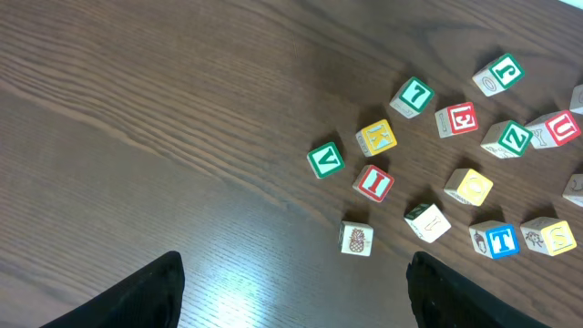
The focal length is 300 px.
is the cube at (501,74) left of the jaws
Return a boolean.

False

is the block at (549,240) left of the jaws
Return a boolean.

False

Question for the scene: gripper goes 7 cm ahead in its facing direction — is the block at (549,240) still beyond it? Return a boolean.

True

